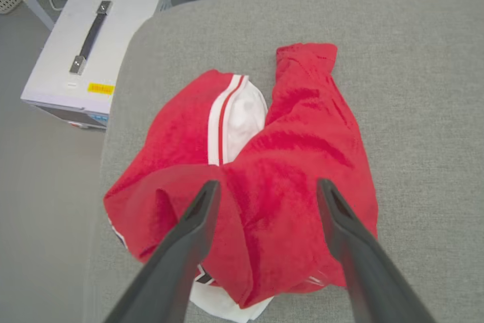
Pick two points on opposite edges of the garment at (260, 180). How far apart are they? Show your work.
Real size: about 18.0 cm
Endpoints: (111, 222), (365, 152)
Apparent size = sqrt((365 - 111)^2 + (222 - 152)^2) = 263 px
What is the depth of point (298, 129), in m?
0.194
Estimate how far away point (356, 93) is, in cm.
22.9
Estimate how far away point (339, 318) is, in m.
0.192
